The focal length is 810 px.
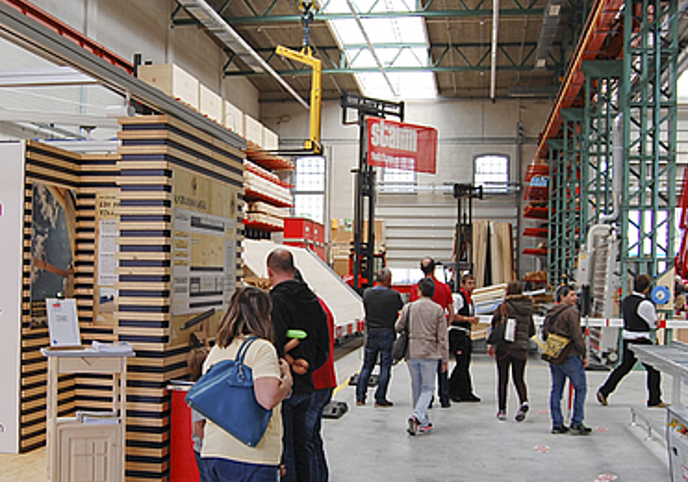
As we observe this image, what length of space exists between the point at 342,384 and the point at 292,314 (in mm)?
7864

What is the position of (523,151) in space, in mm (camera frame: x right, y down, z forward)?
(6142, -3068, 28520)

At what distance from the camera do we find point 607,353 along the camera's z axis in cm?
1398

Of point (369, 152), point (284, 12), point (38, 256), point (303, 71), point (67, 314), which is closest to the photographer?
point (67, 314)

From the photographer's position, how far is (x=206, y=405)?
133 inches

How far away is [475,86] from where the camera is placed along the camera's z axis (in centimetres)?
2833

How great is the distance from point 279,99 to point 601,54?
15421 mm

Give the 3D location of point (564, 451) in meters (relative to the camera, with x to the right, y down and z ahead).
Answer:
(2.10, 2.02, 7.82)

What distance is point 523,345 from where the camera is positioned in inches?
355

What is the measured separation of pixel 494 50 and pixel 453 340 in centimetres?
1332

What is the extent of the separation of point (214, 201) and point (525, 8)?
16.6 m

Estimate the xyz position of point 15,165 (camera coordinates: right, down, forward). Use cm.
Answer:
(-272, -62, 653)

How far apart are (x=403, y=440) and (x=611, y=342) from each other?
6.90 meters

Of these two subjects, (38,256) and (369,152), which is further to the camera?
(369,152)

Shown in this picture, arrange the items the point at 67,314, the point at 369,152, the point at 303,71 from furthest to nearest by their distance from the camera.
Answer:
the point at 303,71
the point at 369,152
the point at 67,314

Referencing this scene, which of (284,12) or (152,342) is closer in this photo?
(152,342)

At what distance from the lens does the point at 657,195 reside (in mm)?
13062

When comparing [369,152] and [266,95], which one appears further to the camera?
[266,95]

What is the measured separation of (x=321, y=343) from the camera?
16.0ft

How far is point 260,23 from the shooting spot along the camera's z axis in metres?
21.4

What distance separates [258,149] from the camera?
19.3 metres

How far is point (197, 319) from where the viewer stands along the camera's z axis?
5911 millimetres

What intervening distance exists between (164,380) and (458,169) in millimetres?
23914
